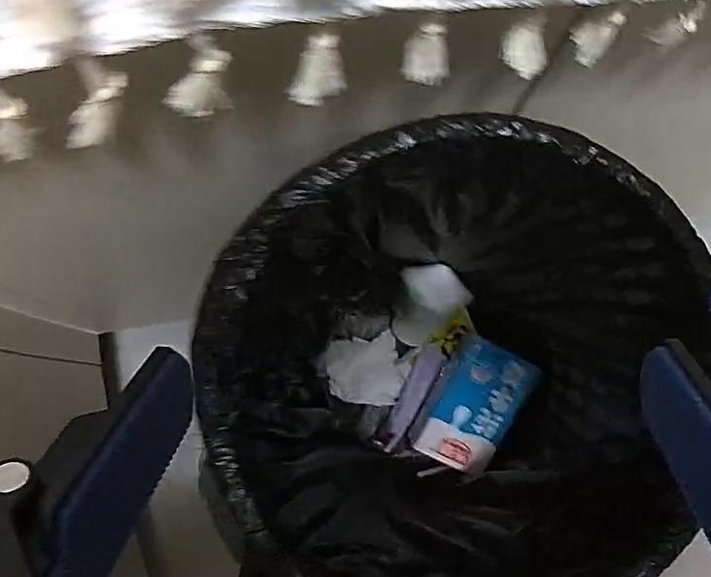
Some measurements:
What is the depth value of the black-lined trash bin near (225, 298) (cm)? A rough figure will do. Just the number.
27
